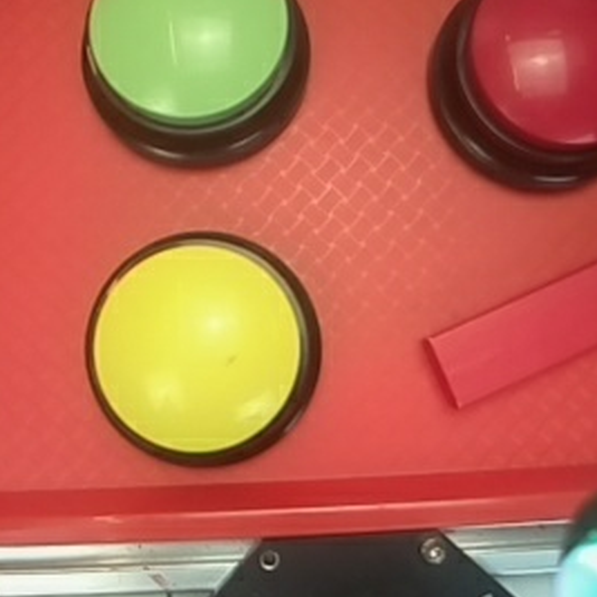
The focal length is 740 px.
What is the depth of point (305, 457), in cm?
28.0
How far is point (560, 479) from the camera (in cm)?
27.6
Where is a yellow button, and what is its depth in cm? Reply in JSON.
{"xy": [204, 349], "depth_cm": 24.6}
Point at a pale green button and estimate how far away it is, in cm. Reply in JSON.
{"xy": [191, 36], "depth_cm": 25.1}
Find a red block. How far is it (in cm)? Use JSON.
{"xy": [548, 325], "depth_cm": 27.5}
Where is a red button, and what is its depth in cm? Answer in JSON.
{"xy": [553, 59], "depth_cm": 24.9}
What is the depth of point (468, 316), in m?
0.283
